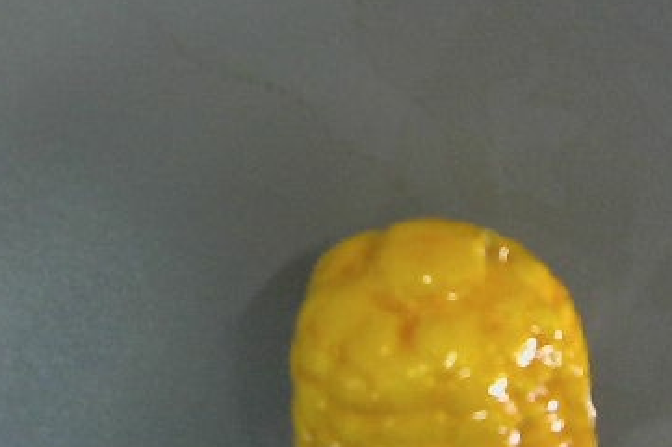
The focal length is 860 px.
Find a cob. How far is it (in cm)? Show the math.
Pixel: (446, 433)
Edge pixels: (294, 385), (589, 385)
Apparent size = 589 - 294 = 295 px
Actual size ≈ 4.5 cm
Depth = focal length × actual size / apparent size = 860 × 4.5 / 295 = 13.1 cm
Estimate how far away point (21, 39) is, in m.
0.138
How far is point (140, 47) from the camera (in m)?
0.138
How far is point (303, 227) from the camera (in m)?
0.149
